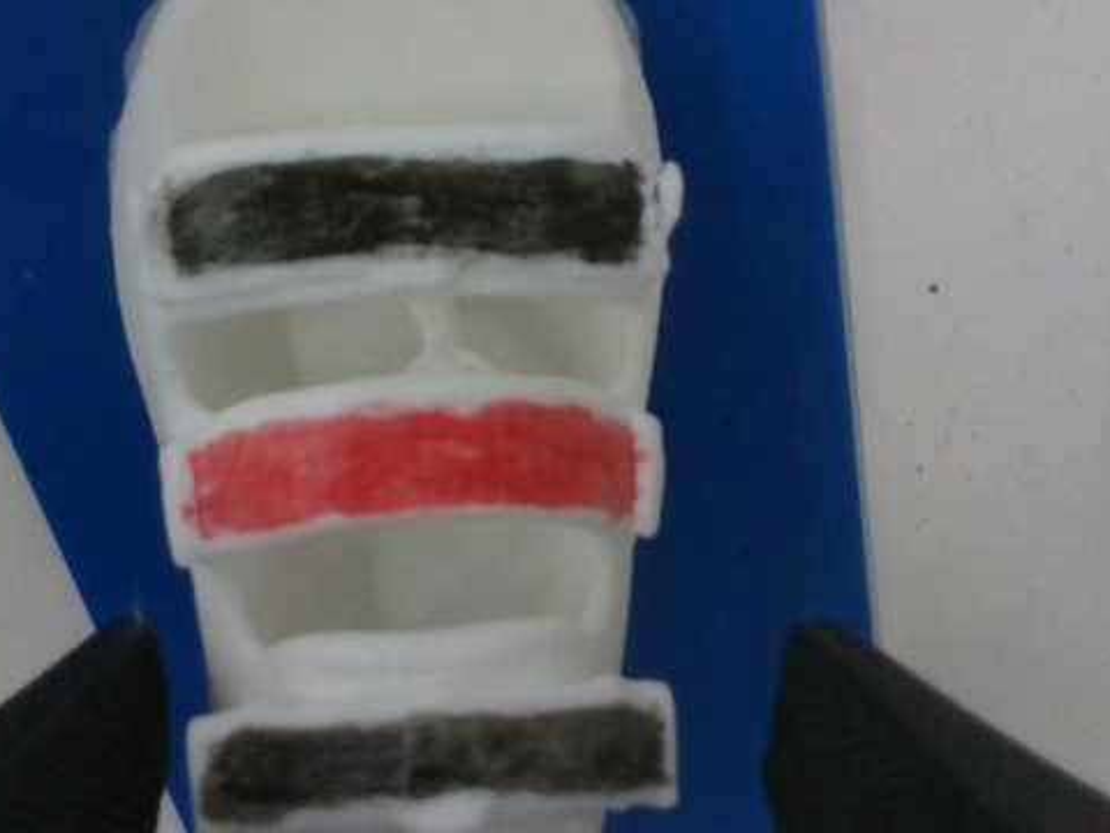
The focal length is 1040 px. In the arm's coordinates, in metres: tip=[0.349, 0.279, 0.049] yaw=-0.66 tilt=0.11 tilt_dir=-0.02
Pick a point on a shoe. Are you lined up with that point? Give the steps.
Shoe: at (405, 463)
Spot straight below the gripper: (443, 567)
Gap right in the picture ≈ -0.010 m
Gap up in the picture ≈ 0.034 m
Picture right, in the arm's axes = (cos(yaw), sin(yaw)) = (cos(-0.66), sin(-0.66)) = (0.790, -0.613)
Picture up, in the arm's axes = (-sin(yaw), cos(yaw)) = (0.613, 0.790)
Move = gap right × picture right + gap up × picture up = -0.010 × (0.790, -0.613) + 0.034 × (0.613, 0.790) = (0.013, 0.033) m
Target = tip + move = (0.349, 0.279) + (0.013, 0.033) = (0.362, 0.312) m
Length of the move = √(0.013² + 0.033²) = 0.035 m
Lined up (within 0.02 m)? 0.035 ≥ 0.02, so no
